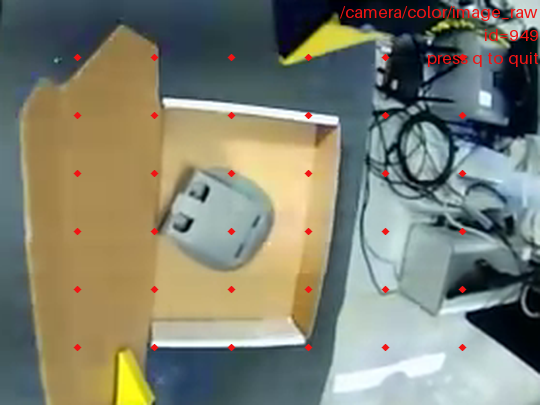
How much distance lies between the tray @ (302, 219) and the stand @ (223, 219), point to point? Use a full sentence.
A string stretched from the tray @ (302, 219) to the stand @ (223, 219) would measure 3.2 inches.
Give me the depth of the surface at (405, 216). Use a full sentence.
The z-distance from the camera to the surface at (405, 216) is 48.0 inches.
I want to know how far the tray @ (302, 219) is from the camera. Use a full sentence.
From the lens, the tray @ (302, 219) is about 14.8 inches away.
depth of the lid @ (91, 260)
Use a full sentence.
The lid @ (91, 260) appears at a camera distance of 7.0 inches.
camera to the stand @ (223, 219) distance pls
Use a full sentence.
The estimated depth of the stand @ (223, 219) from the camera is 13.1 inches.
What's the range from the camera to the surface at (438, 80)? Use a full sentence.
The photo places the surface at (438, 80) at a depth of 43.3 inches.
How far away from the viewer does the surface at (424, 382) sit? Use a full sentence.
The surface at (424, 382) has a depth from the camera of 63.0 inches.
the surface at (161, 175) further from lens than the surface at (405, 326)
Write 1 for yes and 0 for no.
0
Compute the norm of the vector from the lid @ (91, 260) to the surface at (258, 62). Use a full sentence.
The segment joining the lid @ (91, 260) and the surface at (258, 62) has a length of 9.1 inches.
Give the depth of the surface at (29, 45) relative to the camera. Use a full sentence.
The surface at (29, 45) appears at a camera distance of 10.7 inches.
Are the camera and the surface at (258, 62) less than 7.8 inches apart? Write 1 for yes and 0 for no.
0
